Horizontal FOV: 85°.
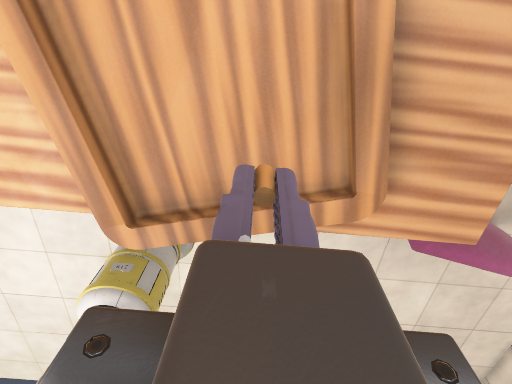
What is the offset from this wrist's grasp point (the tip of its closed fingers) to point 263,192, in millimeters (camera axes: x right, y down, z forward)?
(-1, 8, -25)

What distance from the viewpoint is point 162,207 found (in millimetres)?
279

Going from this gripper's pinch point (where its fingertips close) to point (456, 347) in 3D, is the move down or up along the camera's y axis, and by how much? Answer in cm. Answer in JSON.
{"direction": "down", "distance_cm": 4.1}

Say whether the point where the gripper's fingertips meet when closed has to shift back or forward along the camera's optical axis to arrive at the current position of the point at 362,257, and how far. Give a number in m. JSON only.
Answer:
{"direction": "back", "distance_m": 0.119}

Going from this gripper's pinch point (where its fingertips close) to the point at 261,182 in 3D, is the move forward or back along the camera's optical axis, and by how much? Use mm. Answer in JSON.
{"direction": "back", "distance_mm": 21}

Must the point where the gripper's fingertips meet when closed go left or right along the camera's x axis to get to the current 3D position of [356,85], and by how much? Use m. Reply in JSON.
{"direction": "right", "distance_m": 0.067}

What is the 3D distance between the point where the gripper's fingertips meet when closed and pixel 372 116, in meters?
0.104

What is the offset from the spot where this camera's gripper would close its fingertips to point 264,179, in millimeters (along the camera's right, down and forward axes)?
(0, 1, -19)

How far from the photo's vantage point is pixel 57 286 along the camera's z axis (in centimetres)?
137.8

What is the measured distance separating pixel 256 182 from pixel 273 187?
0.010 meters

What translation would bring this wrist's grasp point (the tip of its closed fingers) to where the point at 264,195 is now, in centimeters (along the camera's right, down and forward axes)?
(0.0, 1.0, -2.4)

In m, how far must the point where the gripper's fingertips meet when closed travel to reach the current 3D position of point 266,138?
0.083

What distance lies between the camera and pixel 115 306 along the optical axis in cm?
53.8

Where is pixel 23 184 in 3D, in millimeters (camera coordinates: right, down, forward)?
(-228, -7, 276)

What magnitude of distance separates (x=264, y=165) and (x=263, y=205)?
30 mm

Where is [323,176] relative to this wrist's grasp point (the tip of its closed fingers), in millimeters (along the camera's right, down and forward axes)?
(57, -6, 90)

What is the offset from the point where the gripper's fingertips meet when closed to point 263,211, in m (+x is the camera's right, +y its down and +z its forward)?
(0.002, 0.025, 0.085)

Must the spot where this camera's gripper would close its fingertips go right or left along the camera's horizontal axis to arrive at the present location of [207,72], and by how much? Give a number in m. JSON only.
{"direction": "left", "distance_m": 0.042}

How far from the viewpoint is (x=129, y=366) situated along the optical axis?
0.167 feet
